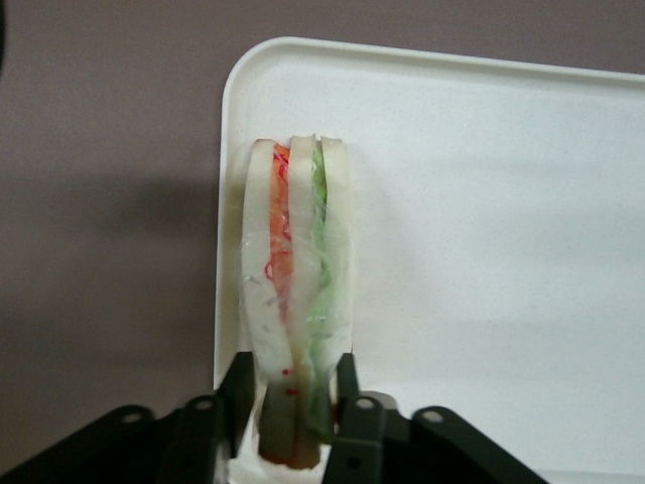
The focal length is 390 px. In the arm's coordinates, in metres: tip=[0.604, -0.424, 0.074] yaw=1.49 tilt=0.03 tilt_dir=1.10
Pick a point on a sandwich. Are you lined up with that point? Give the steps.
Sandwich: pixel (294, 292)
Going straight down, the gripper lands at: (296, 372)
Error right in the image ~ 0.001 m
Error up in the image ~ 0.039 m
Image right, in the arm's axes = (cos(yaw), sin(yaw)) = (cos(1.49), sin(1.49)) = (0.081, 0.997)
Image up, in the arm's axes = (-sin(yaw), cos(yaw)) = (-0.997, 0.081)
Move = error right * image right + error up * image up = 0.001 * (0.081, 0.997) + 0.039 * (-0.997, 0.081) = (-0.039, 0.004) m
Goal = tip + move = (0.604, -0.424) + (-0.039, 0.004) = (0.565, -0.420) m
Length of the move = sqrt((-0.039)**2 + 0.004**2) = 0.039 m
Lined up (within 0.02 m)? 0.039 >= 0.02, so no
